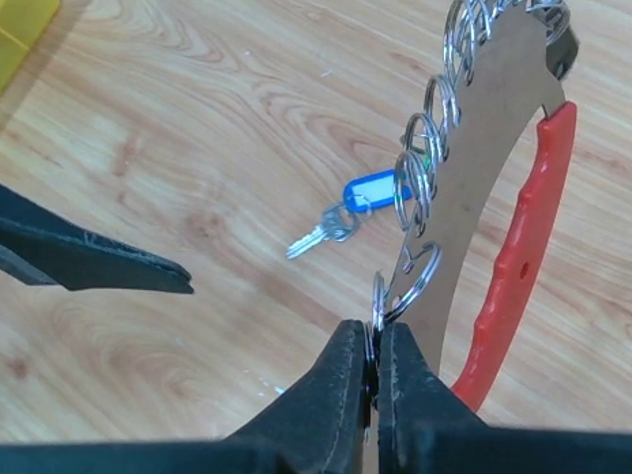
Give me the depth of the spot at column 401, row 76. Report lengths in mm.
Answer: Roughly 401 mm from the viewpoint.
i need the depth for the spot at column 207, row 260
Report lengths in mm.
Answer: I'd estimate 412 mm.
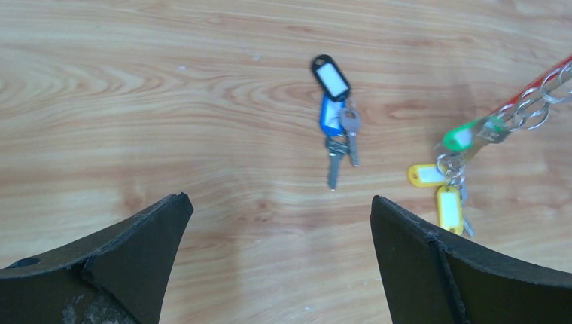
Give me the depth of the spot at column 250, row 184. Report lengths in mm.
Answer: Roughly 254 mm from the viewpoint.
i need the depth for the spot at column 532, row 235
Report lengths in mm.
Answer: I'd estimate 341 mm.
